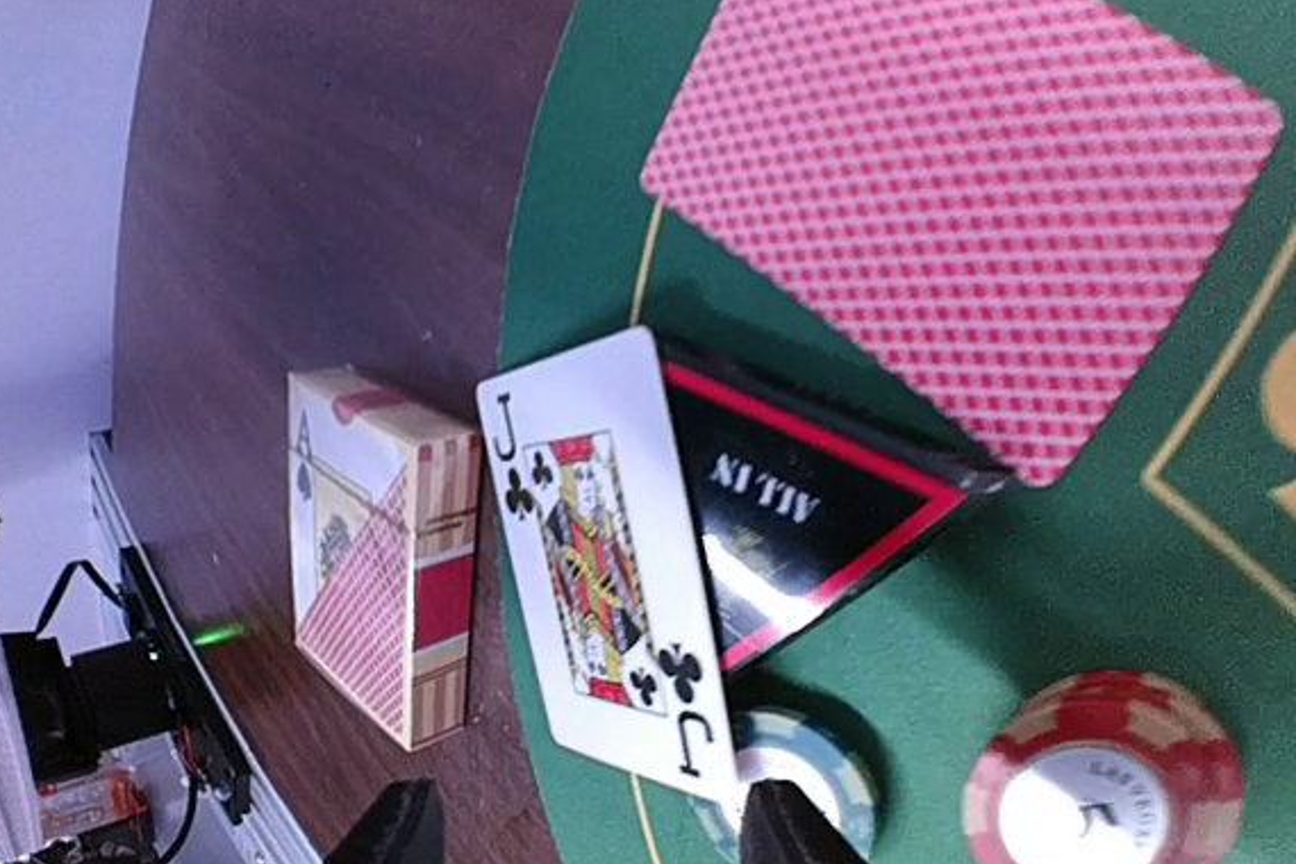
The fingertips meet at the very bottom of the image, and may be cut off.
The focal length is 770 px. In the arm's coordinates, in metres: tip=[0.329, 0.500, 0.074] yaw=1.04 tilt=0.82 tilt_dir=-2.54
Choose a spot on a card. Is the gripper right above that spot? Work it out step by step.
Card: pixel (576, 426)
Where the gripper would land: (781, 698)
Error right in the picture ~ -0.043 m
Error up in the picture ~ 0.047 m
Picture right, in the arm's axes = (cos(yaw), sin(yaw)) = (cos(1.04), sin(1.04)) = (0.506, 0.862)
Picture up, in the arm's axes = (-sin(yaw), cos(yaw)) = (-0.862, 0.506)
Move = error right * picture right + error up * picture up = -0.043 * (0.506, 0.862) + 0.047 * (-0.862, 0.506) = (-0.062, -0.013) m
Goal = tip + move = (0.329, 0.500) + (-0.062, -0.013) = (0.267, 0.487) m
Length of the move = sqrt((-0.062)**2 + (-0.013)**2) = 0.063 m
Lined up (within 0.02 m)? 0.063 >= 0.02, so no
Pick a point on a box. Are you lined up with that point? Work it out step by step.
Box: pixel (383, 471)
Where the gripper would land: (781, 698)
Error right in the picture ~ -0.098 m
Error up in the picture ~ 0.033 m
Picture right, in the arm's axes = (cos(yaw), sin(yaw)) = (cos(1.04), sin(1.04)) = (0.506, 0.862)
Picture up, in the arm's axes = (-sin(yaw), cos(yaw)) = (-0.862, 0.506)
Move = error right * picture right + error up * picture up = -0.098 * (0.506, 0.862) + 0.033 * (-0.862, 0.506) = (-0.078, -0.068) m
Goal = tip + move = (0.329, 0.500) + (-0.078, -0.068) = (0.251, 0.432) m
Length of the move = sqrt((-0.078)**2 + (-0.068)**2) = 0.103 m
Lined up (within 0.02 m)? 0.103 >= 0.02, so no
